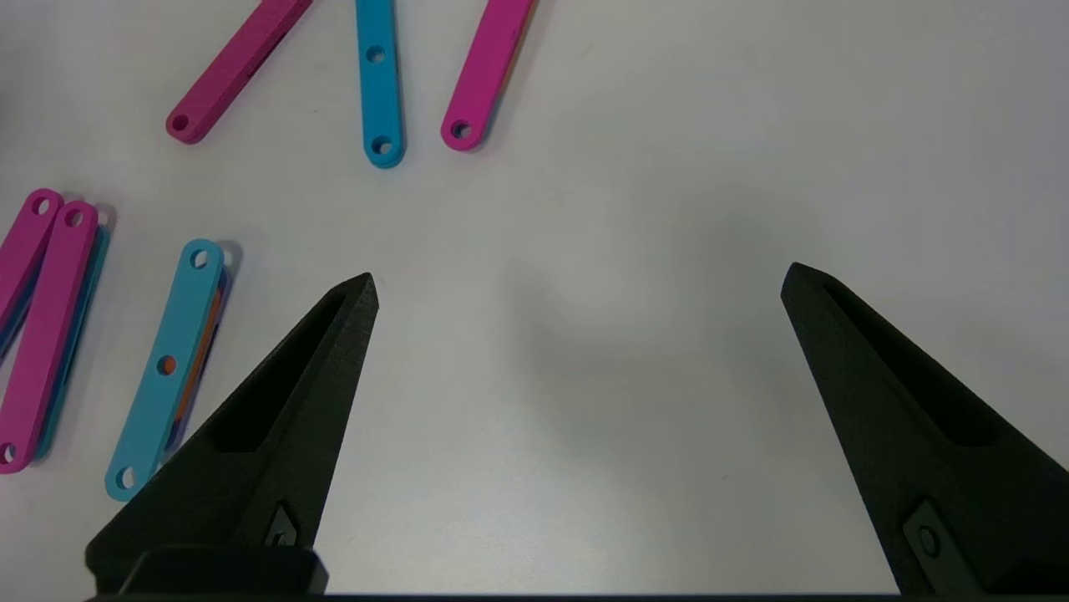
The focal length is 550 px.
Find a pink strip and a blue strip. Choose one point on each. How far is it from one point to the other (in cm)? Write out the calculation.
Pink strip: at (484, 73), depth ≈ 25.1 cm
Blue strip: at (150, 419), depth ≈ 23.7 cm
Gap in the image plane ≈ 21.4 cm
Depth gap = 25.1 - 23.7 = 1.4 cm
Straight-line distance = √(gap in the image plane² + depth gap²) = √(21.4² + 1.4²) = 21.4 cm
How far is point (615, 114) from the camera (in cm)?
25.4
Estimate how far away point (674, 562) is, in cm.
21.1
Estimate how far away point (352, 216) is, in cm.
25.9
